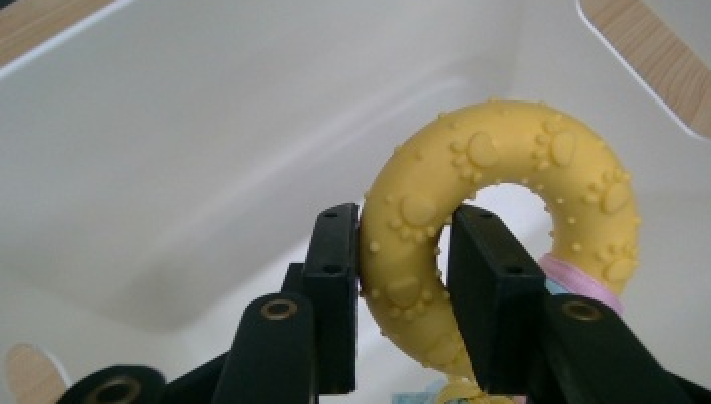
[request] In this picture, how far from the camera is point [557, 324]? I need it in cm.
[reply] 6.6 cm.
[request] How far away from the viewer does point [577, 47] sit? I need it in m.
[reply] 0.197 m.
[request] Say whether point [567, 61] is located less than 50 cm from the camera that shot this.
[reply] Yes.
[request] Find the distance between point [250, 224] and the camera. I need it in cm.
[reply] 24.8 cm.
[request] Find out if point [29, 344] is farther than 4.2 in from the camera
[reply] Yes.
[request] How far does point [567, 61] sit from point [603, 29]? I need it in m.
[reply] 0.026 m.
